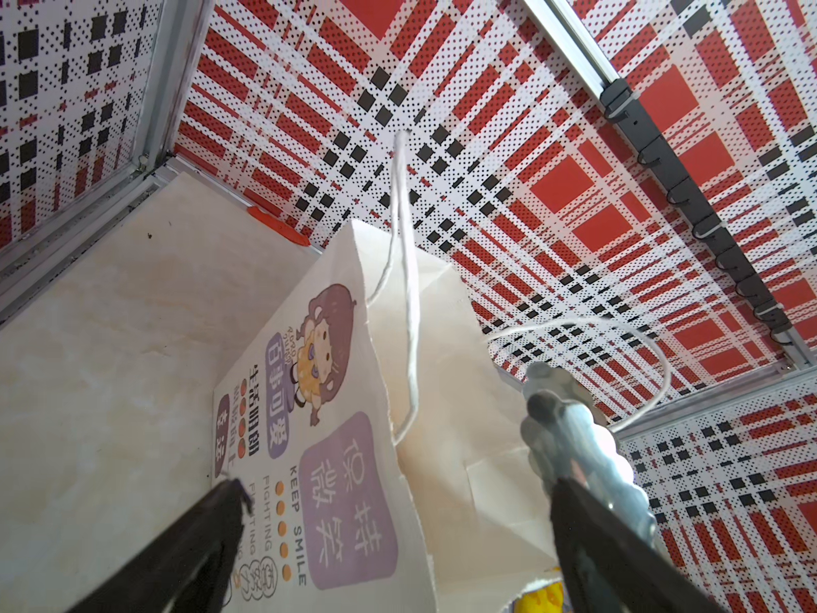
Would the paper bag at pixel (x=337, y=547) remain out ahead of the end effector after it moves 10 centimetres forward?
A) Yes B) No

B

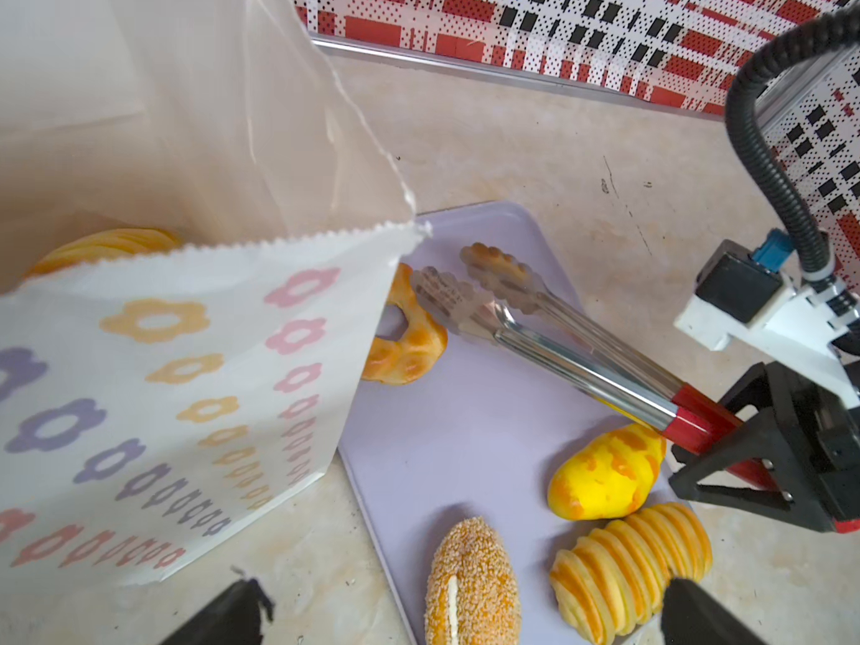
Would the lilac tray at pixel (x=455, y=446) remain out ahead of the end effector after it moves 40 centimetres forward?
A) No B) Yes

A

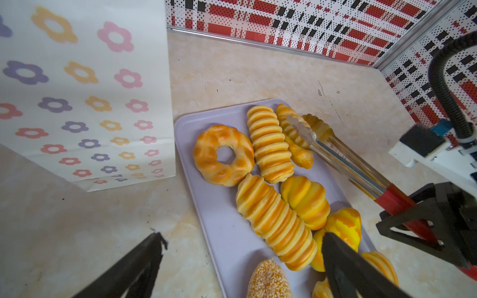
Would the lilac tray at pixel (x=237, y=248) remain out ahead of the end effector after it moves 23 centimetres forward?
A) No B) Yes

A

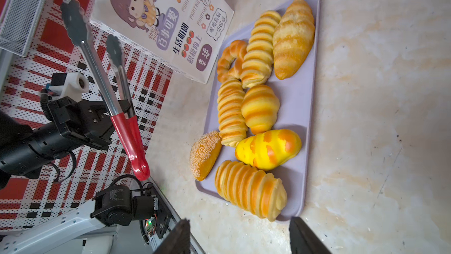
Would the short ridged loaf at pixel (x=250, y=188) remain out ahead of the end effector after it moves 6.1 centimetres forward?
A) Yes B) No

A

